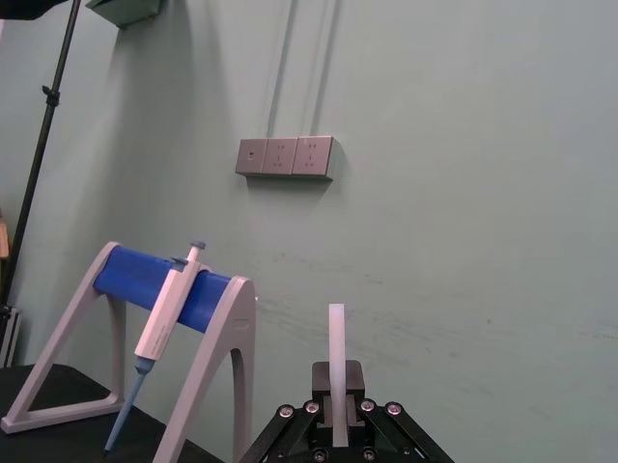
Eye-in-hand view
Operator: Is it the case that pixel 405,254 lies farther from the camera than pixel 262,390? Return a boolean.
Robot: false
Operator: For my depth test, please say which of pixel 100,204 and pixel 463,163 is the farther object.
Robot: pixel 100,204
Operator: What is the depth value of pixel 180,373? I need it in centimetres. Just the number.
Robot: 97.2
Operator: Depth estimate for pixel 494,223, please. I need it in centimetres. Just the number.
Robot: 64.4
